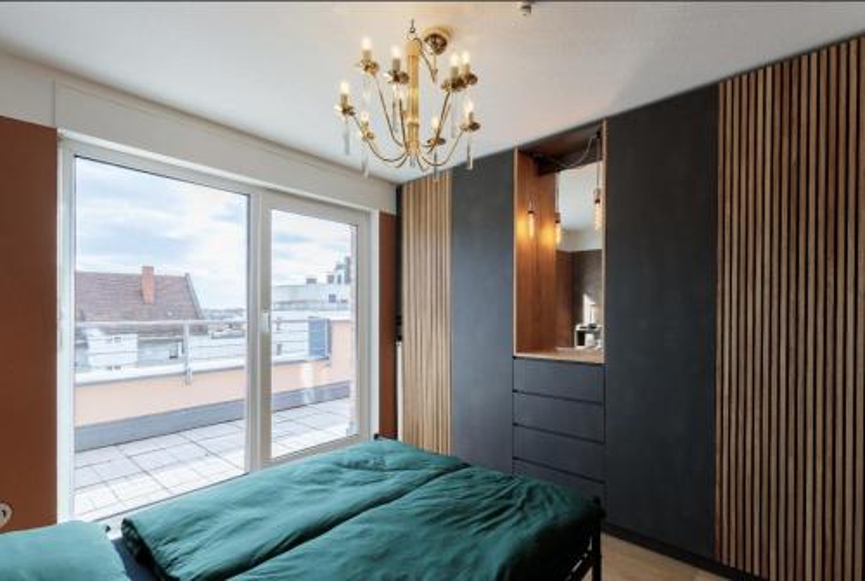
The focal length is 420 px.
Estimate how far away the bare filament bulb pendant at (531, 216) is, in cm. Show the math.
Edge pixels: (530, 201), (531, 237)
True size ≈ 26.3 cm
Size in the image = √((531 − 530)² + (237 − 201)²) = 36 px
Distance from the camera = focal length × true size ÷ size in the image = 420 × 26.3 ÷ 36 = 306.8 cm
